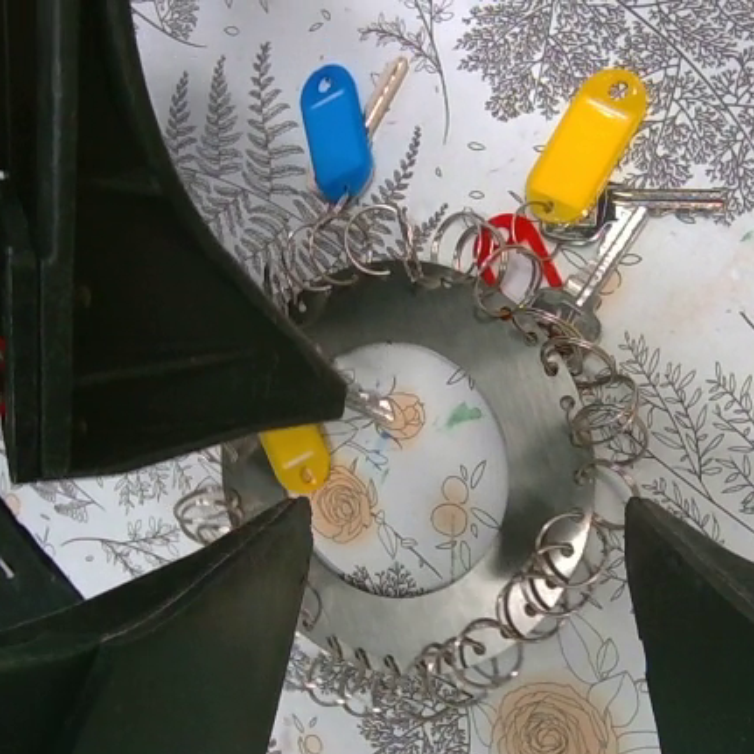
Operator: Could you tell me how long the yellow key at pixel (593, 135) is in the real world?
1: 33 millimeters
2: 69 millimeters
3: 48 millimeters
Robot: 3
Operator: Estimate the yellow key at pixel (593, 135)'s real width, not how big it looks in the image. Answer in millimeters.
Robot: 21 millimeters
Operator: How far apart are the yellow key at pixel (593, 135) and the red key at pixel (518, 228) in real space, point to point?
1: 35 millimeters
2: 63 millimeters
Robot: 1
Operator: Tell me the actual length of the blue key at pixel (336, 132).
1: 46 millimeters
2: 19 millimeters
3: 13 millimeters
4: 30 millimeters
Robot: 1
